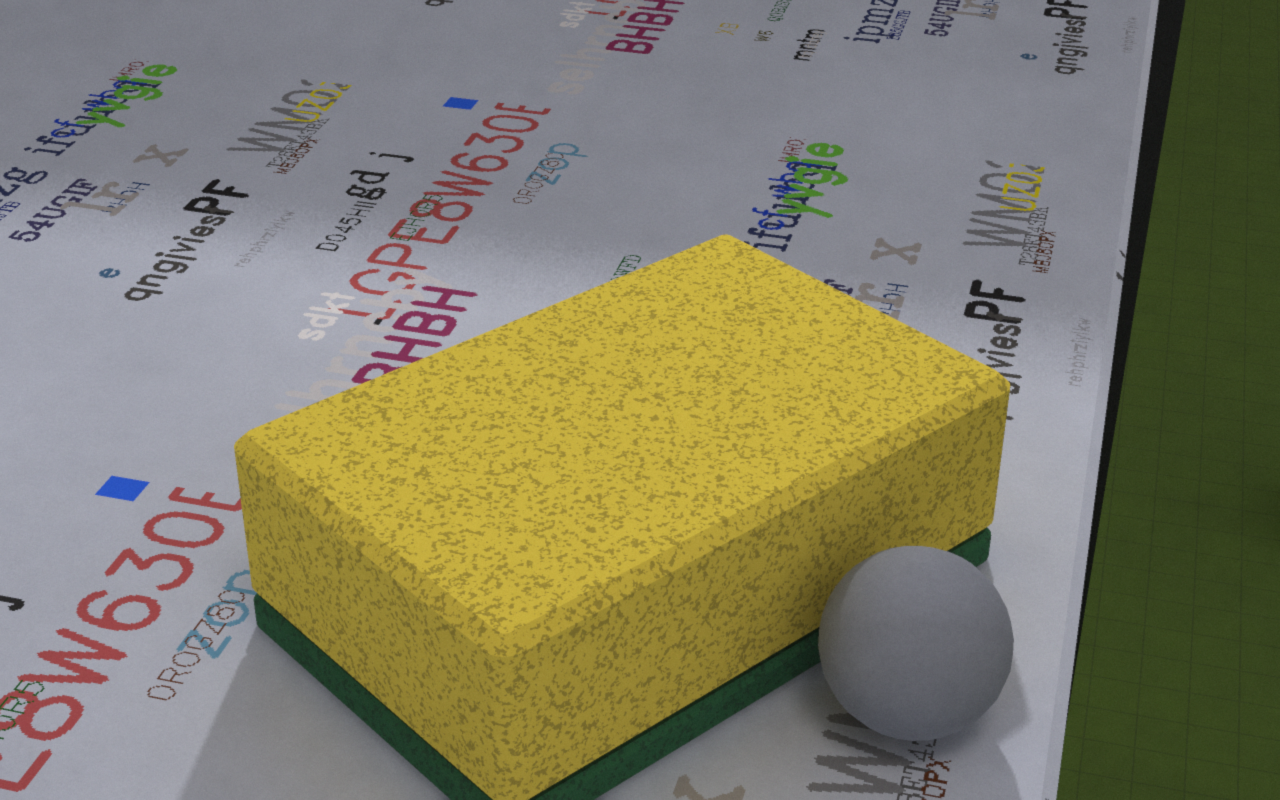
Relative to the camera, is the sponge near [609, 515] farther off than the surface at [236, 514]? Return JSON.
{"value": false}
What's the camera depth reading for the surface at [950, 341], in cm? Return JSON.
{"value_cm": 36.0}
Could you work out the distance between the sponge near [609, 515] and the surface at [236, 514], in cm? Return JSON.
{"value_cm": 8.5}
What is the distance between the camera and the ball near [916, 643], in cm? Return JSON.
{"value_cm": 25.2}
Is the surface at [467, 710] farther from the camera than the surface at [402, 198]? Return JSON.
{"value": false}
